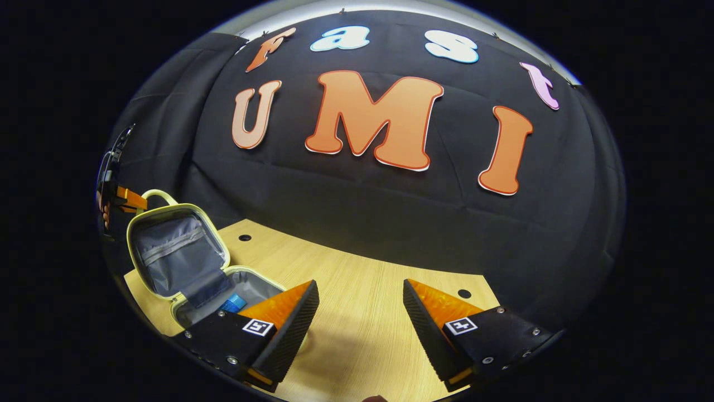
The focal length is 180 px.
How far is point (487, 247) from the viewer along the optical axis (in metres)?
0.485

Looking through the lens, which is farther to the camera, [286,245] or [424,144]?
[286,245]

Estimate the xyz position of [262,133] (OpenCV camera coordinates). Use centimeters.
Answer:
(-33.9, -28.5, 51.0)

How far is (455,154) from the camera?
40.6 centimetres

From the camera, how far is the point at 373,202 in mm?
519

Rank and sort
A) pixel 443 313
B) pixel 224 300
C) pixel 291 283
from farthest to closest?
pixel 291 283
pixel 224 300
pixel 443 313

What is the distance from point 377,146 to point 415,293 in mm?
415

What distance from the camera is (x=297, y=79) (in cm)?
42.5

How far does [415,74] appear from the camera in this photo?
1.148 feet

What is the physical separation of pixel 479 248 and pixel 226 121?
3.763ft

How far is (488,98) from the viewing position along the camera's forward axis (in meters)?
0.315

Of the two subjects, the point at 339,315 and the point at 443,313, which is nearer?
the point at 443,313

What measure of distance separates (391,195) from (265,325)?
0.464 m

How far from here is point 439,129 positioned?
392mm

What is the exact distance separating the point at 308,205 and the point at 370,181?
23.0cm

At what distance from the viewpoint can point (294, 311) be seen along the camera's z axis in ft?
0.303

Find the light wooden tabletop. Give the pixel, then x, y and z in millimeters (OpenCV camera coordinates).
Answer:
(368, 312), at (20, 305, 381)

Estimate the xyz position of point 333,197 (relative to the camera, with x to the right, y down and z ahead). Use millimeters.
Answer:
(-83, -28, 545)
